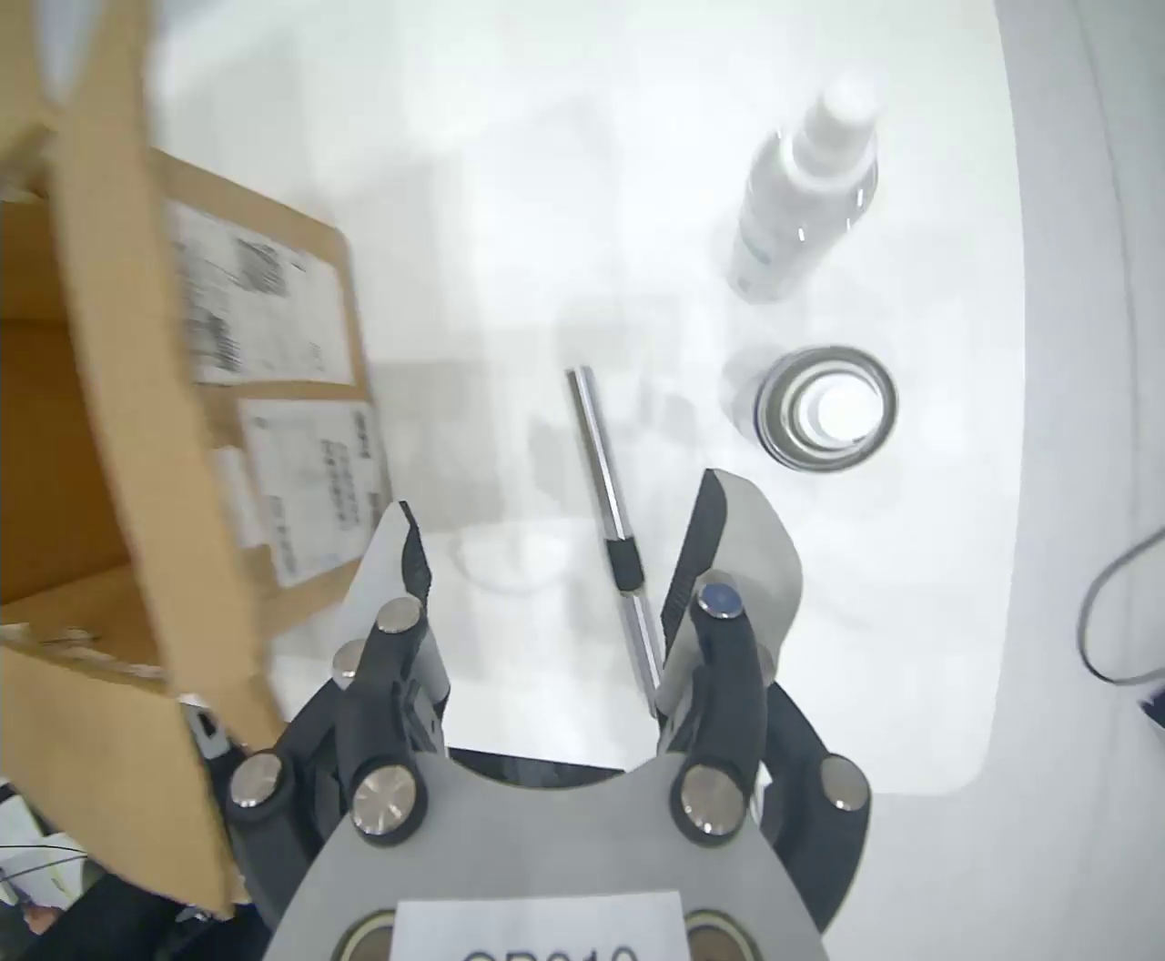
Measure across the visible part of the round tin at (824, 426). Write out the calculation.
Real size ≈ 4.3 cm
Endpoints: (824, 347), (824, 473)
Size in pixels = 473 - 347 = 126 px
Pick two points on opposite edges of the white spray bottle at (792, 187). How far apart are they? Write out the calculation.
Real size ≈ 3.7 cm
Endpoints: (755, 154), (844, 235)
Size in pixels = sqrt((844 - 755)^2 + (235 - 154)^2) = 120 px
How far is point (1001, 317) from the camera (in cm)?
19.5
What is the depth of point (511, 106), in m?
0.240
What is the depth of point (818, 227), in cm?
12.8
